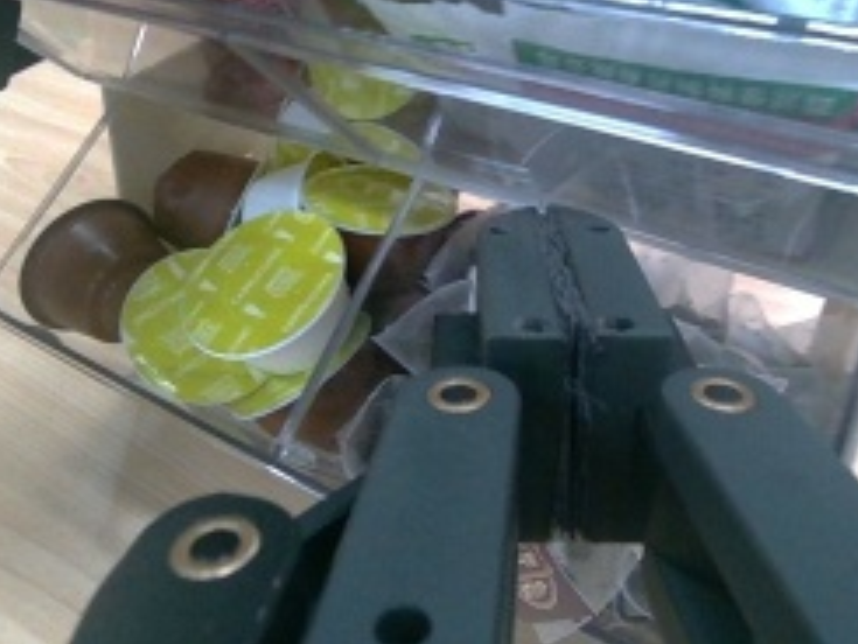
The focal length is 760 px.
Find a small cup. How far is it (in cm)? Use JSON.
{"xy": [96, 250], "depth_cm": 25.9}
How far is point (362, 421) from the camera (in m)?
0.23
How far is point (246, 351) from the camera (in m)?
0.21
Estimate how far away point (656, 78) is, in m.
0.13
